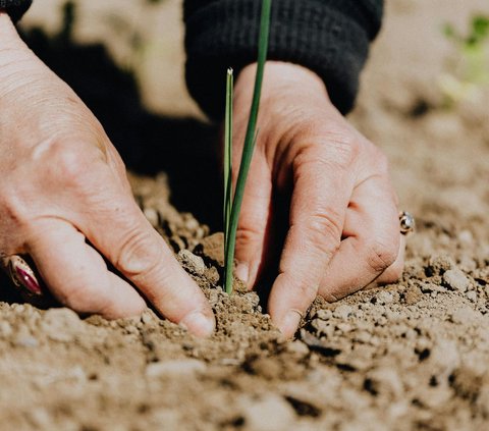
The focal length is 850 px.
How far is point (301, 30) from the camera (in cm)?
47.0
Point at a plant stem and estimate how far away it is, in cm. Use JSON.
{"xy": [227, 156], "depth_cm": 35.4}
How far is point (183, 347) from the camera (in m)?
0.329
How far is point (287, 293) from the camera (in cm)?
35.5
